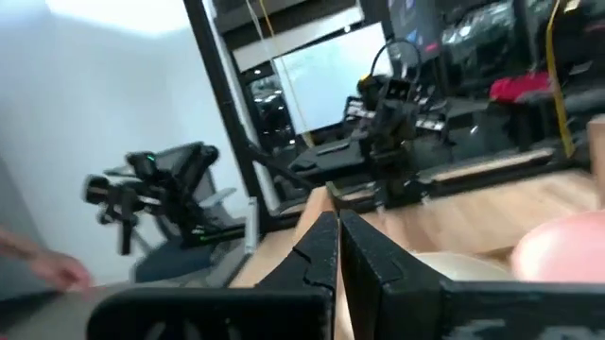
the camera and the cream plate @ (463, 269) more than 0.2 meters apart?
yep
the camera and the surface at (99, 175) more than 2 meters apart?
nope
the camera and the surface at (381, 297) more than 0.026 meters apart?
yep
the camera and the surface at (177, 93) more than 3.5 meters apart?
nope
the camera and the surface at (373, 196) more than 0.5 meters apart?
yep
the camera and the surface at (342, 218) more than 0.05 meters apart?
yep
